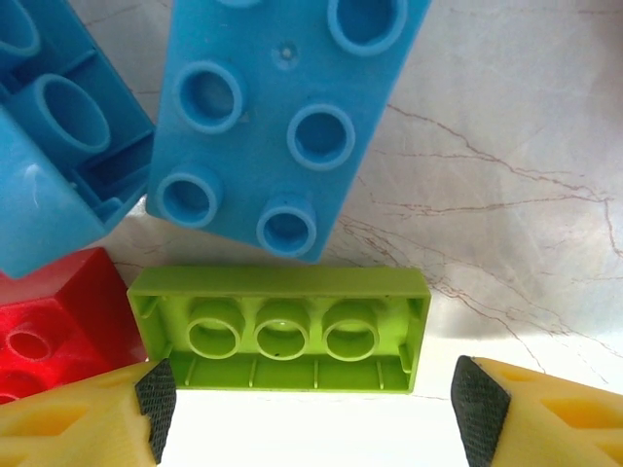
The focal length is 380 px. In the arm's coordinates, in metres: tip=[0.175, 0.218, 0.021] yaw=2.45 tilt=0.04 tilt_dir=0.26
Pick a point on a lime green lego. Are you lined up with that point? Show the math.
Lime green lego: at (283, 332)
Spot straight below the gripper: (313, 366)
Gap right in the image ≈ -0.007 m
Gap up in the image ≈ 0.008 m
Image right, in the arm's axes = (cos(yaw), sin(yaw)) = (cos(2.45), sin(2.45)) = (-0.770, 0.638)
Image up, in the arm's axes = (-sin(yaw), cos(yaw)) = (-0.638, -0.770)
Move = gap right × image right + gap up × image up = -0.007 × (-0.770, 0.638) + 0.008 × (-0.638, -0.770) = (0.000, -0.011) m
New position = tip + move = (0.175, 0.218) + (0.000, -0.011) = (0.175, 0.207) m
Distance to move = √(0.000² + (-0.011)²) = 0.011 m
Lined up (within 0.02 m)? 0.011 < 0.02, so yes
